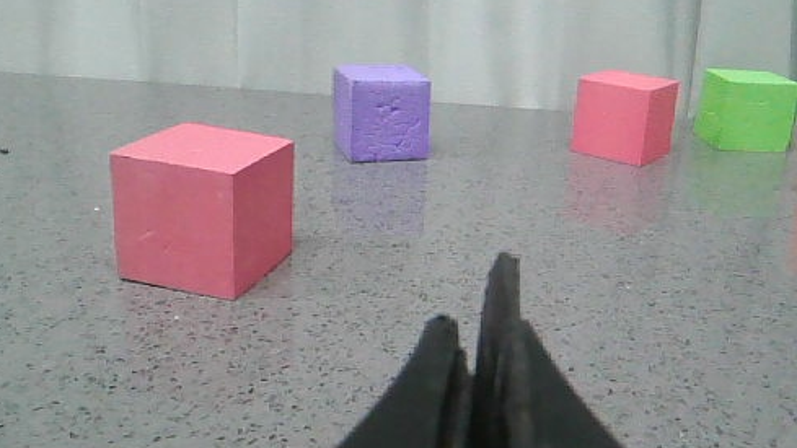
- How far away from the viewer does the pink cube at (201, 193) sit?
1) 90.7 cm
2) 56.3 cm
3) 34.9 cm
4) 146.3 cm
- 3
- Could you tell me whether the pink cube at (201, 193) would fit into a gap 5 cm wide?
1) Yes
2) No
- 2
